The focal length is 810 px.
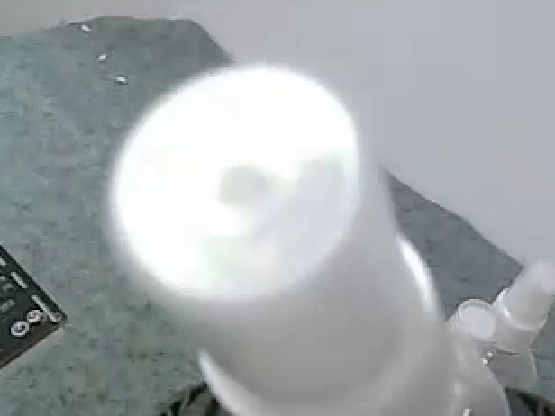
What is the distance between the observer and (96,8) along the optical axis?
35.84 inches

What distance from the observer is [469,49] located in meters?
0.558

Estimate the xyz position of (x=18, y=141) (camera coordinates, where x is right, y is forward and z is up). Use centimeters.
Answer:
(-17.7, 60.0, 4.6)

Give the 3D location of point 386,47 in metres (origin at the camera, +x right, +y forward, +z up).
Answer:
(0.082, 0.615, 0.122)

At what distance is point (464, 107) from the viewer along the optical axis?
1.880 ft

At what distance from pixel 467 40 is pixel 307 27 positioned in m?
0.164

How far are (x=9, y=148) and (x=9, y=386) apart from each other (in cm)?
22.2

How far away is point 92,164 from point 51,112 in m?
0.077

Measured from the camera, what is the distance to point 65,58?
28.12 inches

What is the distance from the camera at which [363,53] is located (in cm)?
63.5

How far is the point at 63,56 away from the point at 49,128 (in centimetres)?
12.1

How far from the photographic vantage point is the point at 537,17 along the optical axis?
1.678 ft

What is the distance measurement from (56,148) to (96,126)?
0.042 metres

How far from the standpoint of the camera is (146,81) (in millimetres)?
701

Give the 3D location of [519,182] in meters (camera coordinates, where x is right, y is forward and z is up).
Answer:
(0.168, 0.550, 0.018)

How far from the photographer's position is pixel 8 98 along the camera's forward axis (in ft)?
2.129

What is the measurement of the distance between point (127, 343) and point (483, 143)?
11.03 inches

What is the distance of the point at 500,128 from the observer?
55.3 cm
